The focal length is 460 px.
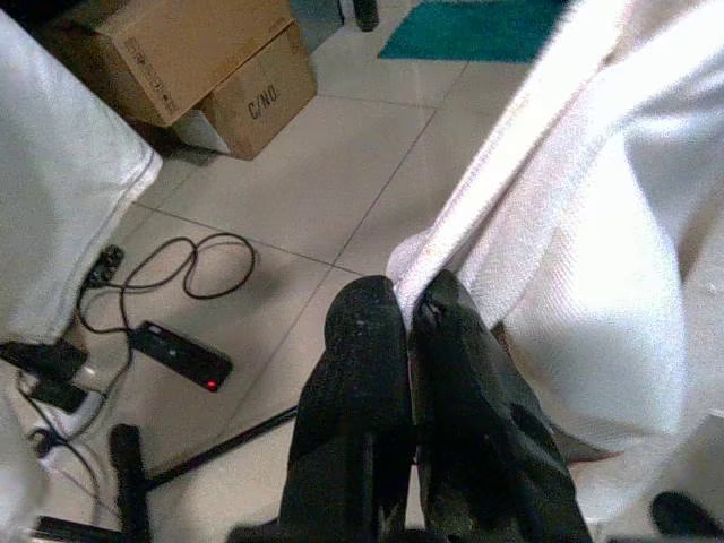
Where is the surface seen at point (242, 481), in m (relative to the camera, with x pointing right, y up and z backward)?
(-0.203, -0.344, -0.754)

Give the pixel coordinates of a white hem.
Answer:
[475,215]

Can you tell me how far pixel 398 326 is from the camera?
7.3 centimetres

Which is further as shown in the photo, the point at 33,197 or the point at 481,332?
the point at 33,197

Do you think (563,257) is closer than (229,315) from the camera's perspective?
Yes

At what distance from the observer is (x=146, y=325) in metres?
0.927

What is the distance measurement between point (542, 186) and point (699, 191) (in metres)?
0.044

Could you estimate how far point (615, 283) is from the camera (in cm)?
8.5

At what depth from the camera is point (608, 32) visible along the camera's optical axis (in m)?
0.068

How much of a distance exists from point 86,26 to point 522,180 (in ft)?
3.542

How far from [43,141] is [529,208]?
0.472 meters

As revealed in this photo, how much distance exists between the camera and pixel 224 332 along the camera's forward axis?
2.998ft

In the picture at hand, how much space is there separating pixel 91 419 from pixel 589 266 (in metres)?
0.965

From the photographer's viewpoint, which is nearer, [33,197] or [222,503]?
[33,197]

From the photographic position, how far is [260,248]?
102.4 centimetres

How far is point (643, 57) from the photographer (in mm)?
67

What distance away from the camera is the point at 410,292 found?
79mm

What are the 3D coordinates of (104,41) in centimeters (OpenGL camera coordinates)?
(-49.7, 44.0, -86.5)
